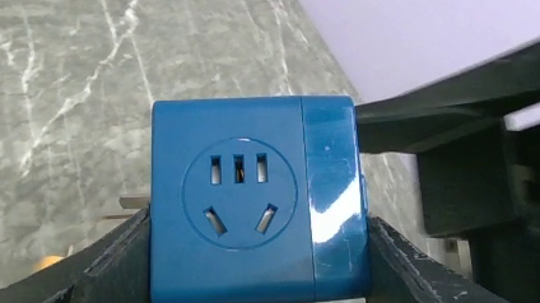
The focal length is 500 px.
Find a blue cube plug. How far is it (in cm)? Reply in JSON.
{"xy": [260, 200], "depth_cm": 13.4}
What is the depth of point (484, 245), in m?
0.21
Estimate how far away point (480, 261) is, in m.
0.21
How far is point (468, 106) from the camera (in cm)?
17.8
